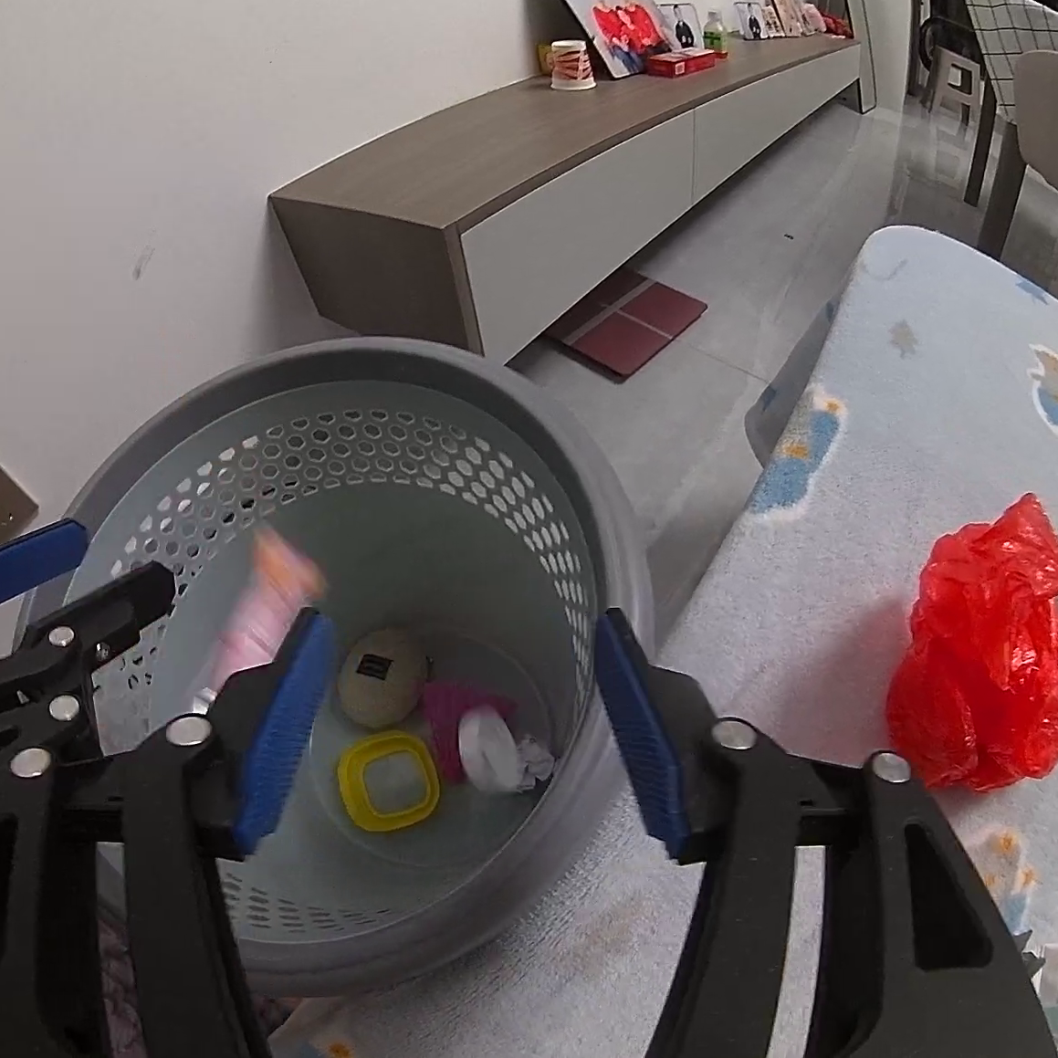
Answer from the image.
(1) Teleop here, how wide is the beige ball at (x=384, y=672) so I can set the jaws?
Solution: about 0.060 meters
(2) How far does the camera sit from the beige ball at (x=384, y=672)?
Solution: about 0.381 meters
